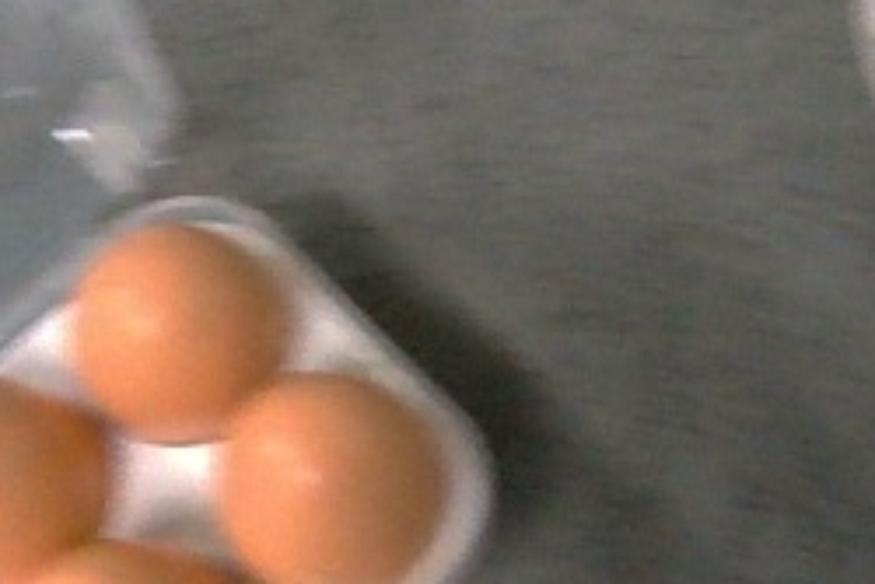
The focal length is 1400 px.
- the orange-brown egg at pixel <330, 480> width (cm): 4
